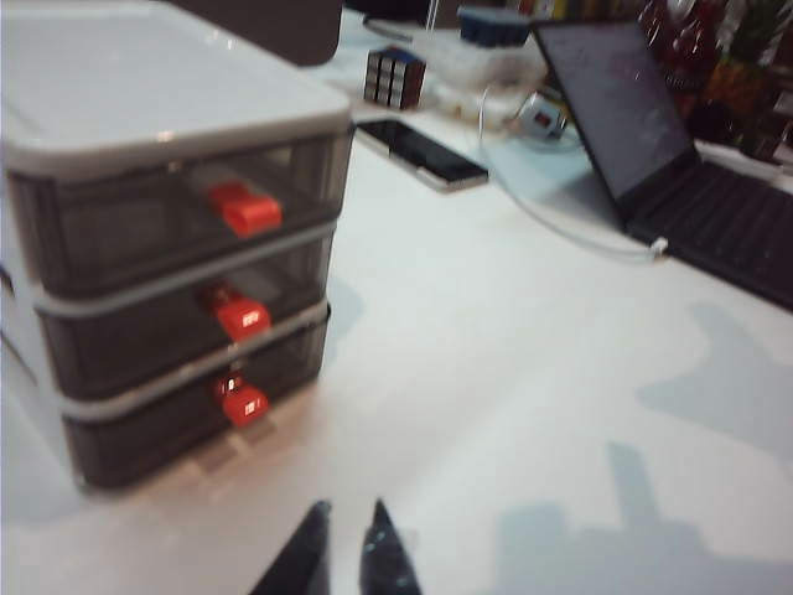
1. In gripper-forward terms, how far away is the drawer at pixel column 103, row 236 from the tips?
10.0 cm
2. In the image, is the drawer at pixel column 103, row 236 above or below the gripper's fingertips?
above
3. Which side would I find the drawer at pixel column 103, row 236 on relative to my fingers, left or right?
left
